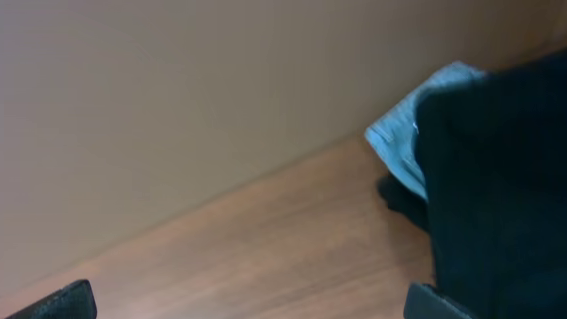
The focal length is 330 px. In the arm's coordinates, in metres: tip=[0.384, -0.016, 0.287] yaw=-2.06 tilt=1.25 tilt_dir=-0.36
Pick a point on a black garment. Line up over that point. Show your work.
Black garment: pixel (498, 144)
Going straight down, the gripper lands: below the picture
Offset right in the picture ≈ 0.198 m
Offset up in the picture ≈ 0.240 m
Picture right, in the arm's axes = (cos(yaw), sin(yaw)) = (cos(-2.06), sin(-2.06)) = (-0.470, -0.883)
Picture up, in the arm's axes = (-sin(yaw), cos(yaw)) = (0.883, -0.470)
Move = offset right · picture right + offset up · picture up = 0.198 · (-0.470, -0.883) + 0.240 · (0.883, -0.470) = (0.119, -0.288) m
Target = tip + move = (0.384, -0.016) + (0.119, -0.288) = (0.503, -0.304) m
Distance to move = √(0.119² + (-0.288)²) = 0.312 m
Lined up before moving (within 0.02 m)? 0.312 ≥ 0.02, so no
